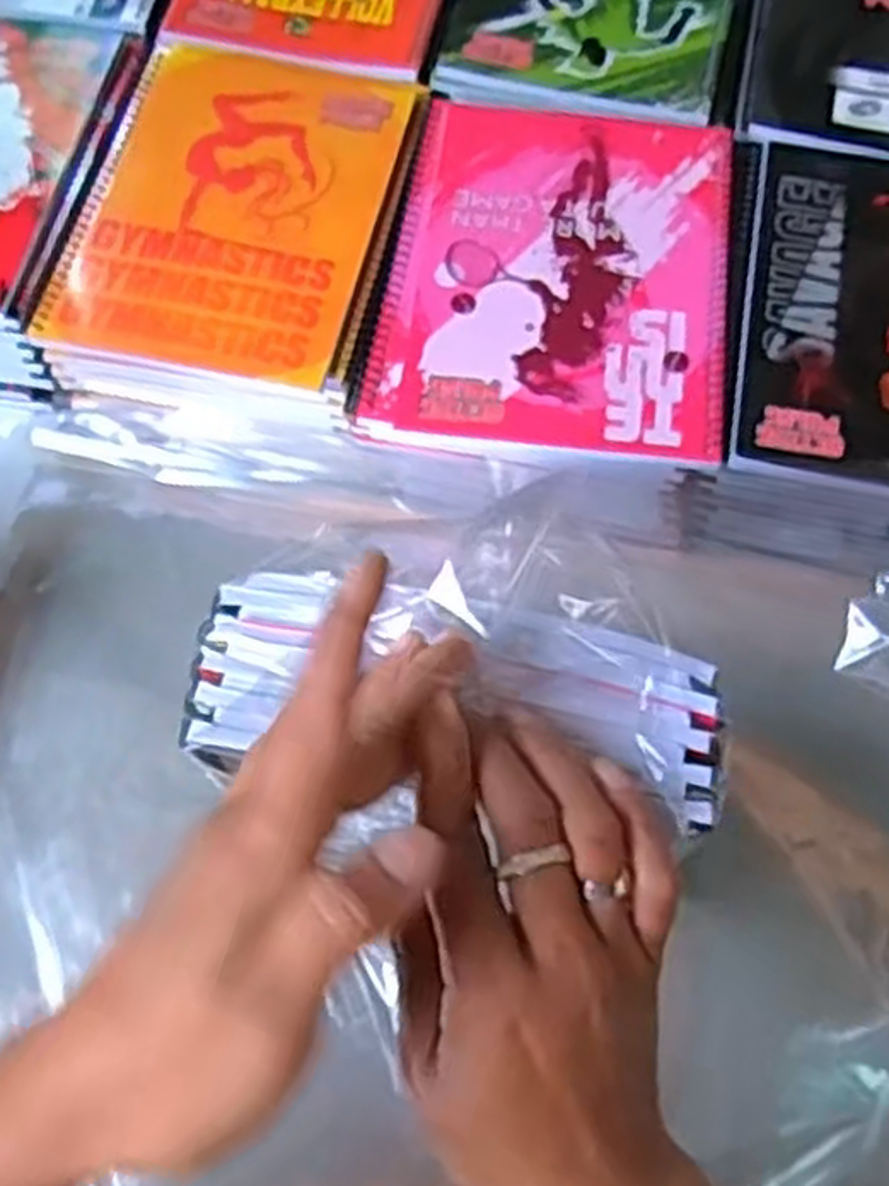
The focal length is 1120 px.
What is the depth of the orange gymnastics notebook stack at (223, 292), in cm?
59.8
